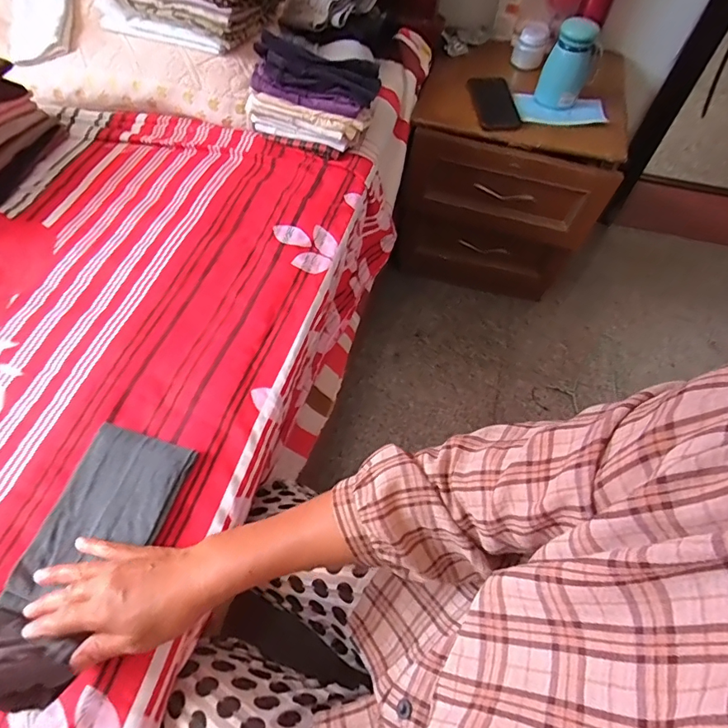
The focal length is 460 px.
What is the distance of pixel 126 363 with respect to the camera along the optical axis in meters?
0.563

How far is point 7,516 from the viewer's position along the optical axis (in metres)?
0.467

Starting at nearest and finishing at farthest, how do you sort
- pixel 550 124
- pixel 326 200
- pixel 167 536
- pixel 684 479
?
pixel 684 479
pixel 167 536
pixel 326 200
pixel 550 124

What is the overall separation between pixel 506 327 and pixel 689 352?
1.545 ft

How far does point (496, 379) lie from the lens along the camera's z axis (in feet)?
3.649

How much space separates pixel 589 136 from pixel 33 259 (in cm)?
99.0

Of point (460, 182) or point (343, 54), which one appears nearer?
point (343, 54)

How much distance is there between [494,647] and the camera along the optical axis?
0.270 meters

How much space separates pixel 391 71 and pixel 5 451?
879mm

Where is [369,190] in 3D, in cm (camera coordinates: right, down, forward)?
(0.9, -29.2, 77.6)

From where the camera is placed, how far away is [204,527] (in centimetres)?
48.7

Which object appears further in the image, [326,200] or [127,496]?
[326,200]

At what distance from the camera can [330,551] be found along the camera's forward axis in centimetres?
39.4

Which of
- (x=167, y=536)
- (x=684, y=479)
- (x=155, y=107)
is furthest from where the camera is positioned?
(x=155, y=107)

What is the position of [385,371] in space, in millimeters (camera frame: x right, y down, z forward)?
(52, 19, 1131)

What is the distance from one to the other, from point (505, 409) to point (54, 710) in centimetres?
89.5

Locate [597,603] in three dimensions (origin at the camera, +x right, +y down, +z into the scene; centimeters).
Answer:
(11.7, 12.0, 23.2)

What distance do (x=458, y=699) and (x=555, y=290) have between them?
45.16 inches

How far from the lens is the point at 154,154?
30.09 inches

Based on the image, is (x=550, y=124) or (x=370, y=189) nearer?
(x=370, y=189)

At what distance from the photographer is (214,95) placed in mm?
784

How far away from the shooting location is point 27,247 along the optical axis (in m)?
0.665

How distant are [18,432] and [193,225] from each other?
13.66 inches
